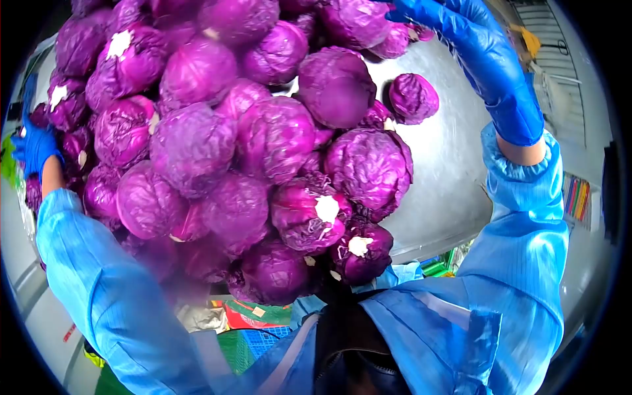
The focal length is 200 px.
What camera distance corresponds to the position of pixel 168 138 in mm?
172

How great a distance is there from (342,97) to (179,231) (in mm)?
326

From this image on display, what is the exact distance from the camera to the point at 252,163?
228 mm

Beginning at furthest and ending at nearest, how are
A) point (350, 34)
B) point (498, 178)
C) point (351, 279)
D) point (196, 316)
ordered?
point (196, 316) → point (351, 279) → point (350, 34) → point (498, 178)

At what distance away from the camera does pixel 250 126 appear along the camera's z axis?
21.4 centimetres

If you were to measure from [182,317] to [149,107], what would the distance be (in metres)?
1.24

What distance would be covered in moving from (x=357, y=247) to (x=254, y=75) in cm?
31.0

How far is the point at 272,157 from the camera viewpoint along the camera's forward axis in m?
0.23

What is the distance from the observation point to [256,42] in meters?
0.21

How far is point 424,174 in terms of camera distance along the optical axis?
0.47 metres

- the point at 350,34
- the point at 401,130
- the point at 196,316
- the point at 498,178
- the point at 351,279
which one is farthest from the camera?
the point at 196,316

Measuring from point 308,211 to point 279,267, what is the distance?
0.352 feet

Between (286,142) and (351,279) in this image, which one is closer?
(286,142)

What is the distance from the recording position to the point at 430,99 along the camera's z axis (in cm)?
31.7

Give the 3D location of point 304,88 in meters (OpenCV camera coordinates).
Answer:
(-0.006, -0.129, 0.229)

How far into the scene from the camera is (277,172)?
0.24m

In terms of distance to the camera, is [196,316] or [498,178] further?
[196,316]

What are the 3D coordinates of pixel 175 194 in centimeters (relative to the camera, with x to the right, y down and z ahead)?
(-17.4, 0.2, 22.4)

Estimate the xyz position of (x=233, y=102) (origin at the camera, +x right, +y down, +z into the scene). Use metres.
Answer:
(-0.113, -0.135, 0.266)

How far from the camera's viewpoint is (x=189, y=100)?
0.19 meters

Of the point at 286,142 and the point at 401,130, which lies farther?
the point at 401,130

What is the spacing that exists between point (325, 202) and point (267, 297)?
17.4 centimetres

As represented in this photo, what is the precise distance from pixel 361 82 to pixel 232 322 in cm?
150.6
